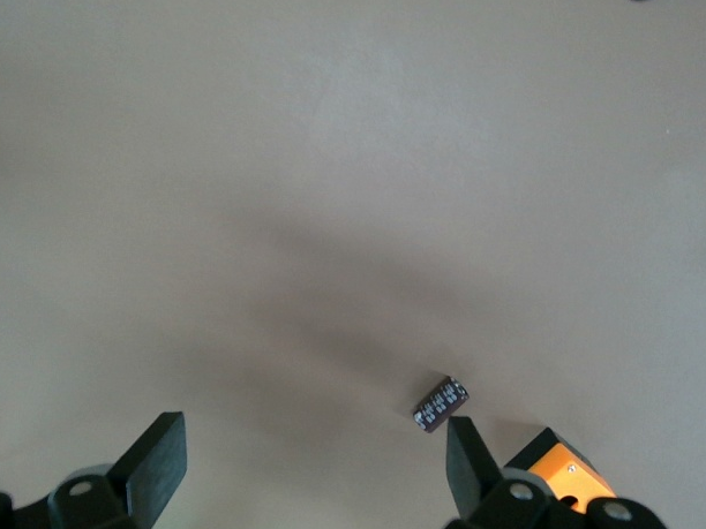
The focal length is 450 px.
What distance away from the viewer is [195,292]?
19.76 inches

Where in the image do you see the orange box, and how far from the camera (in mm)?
[561, 476], 461 mm

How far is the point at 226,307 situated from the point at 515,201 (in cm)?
33.4

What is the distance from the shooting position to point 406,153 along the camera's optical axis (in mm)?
459

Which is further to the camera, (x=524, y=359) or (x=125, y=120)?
(x=524, y=359)

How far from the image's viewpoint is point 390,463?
1.765ft

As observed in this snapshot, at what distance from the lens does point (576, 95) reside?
43.9cm

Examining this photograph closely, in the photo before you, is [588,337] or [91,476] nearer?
[91,476]

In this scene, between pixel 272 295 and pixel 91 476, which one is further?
pixel 272 295

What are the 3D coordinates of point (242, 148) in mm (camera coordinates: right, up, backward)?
(-115, 122, -465)

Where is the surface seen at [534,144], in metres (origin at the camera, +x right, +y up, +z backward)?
(0.184, 0.122, -0.451)

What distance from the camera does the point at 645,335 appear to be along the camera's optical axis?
1.604 feet

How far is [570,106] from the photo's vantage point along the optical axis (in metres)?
0.442

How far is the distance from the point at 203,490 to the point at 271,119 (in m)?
0.460

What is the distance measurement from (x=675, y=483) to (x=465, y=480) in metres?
0.568

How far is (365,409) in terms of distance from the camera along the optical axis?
524 millimetres

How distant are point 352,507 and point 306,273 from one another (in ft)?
1.000

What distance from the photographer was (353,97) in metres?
0.449
